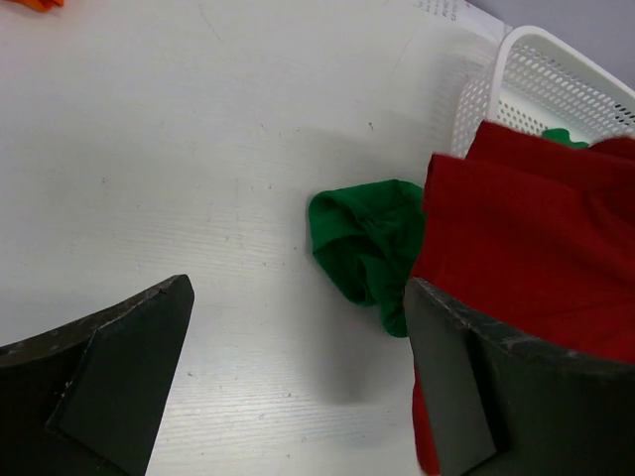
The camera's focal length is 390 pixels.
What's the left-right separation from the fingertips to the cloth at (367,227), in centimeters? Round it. right by 6 cm
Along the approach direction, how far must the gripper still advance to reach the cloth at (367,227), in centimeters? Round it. 17 cm
